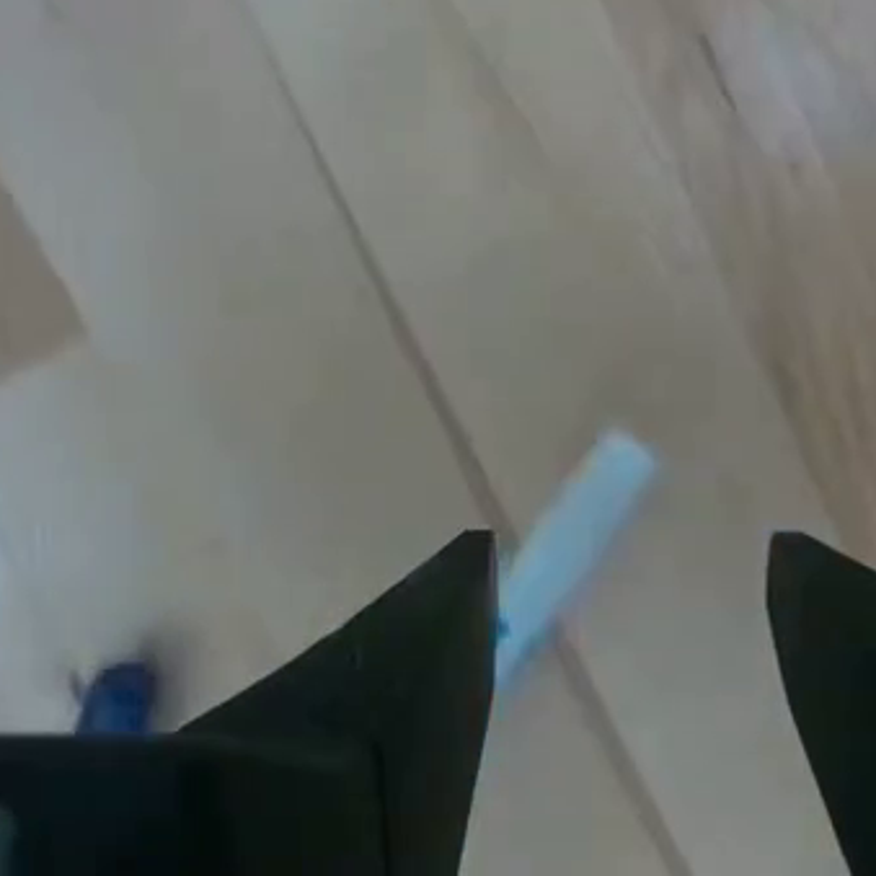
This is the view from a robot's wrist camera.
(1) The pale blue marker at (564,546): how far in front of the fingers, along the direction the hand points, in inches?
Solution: 0.7in
